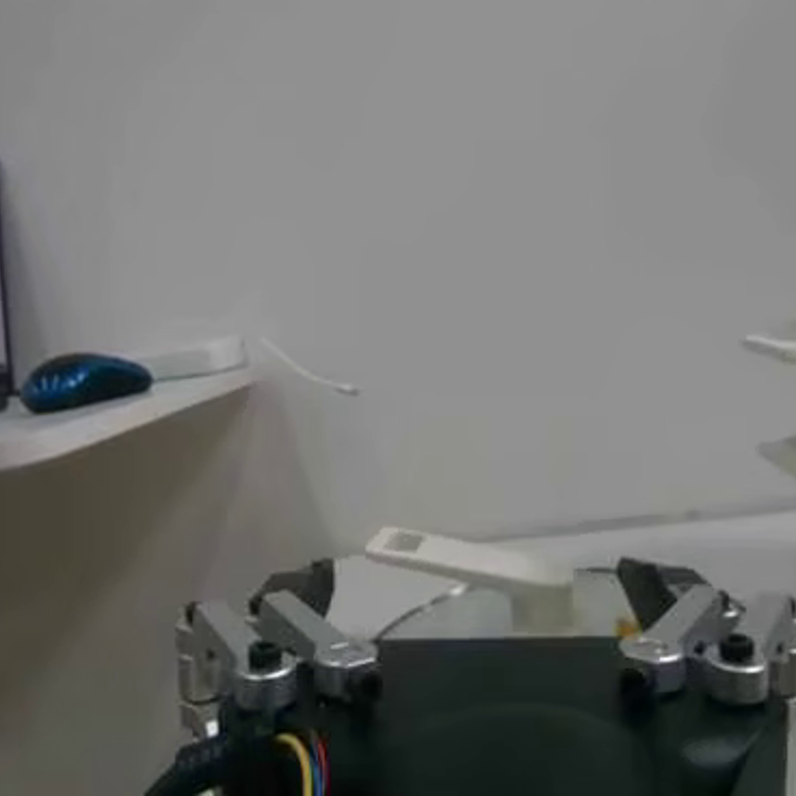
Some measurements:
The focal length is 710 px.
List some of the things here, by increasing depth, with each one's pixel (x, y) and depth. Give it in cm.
blue computer mouse: [74, 379], 49.6 cm
white power adapter: [217, 355], 63.7 cm

